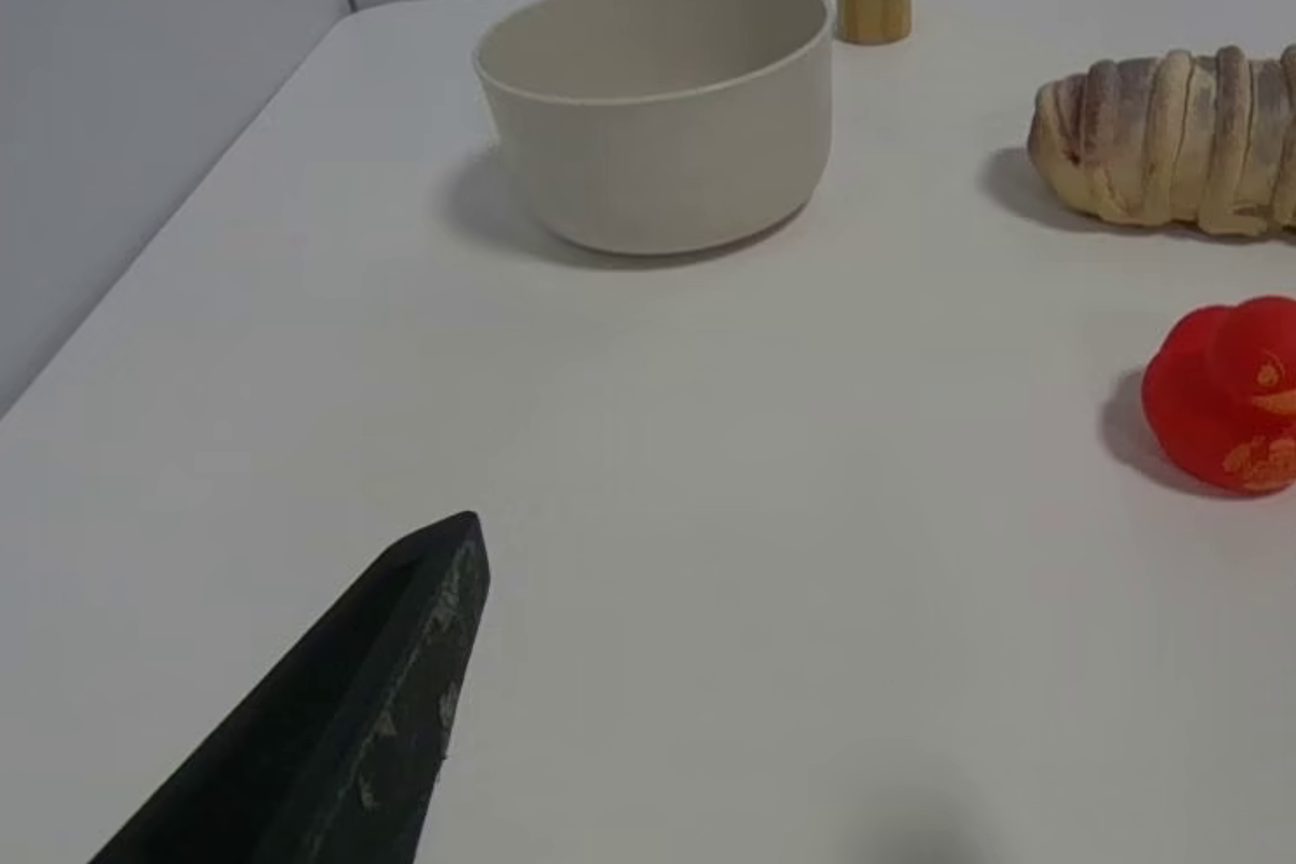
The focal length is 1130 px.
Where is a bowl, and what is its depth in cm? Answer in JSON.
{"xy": [654, 103], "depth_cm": 30.8}
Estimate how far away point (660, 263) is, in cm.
35.9
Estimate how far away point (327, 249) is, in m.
0.386
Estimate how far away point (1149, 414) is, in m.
0.263
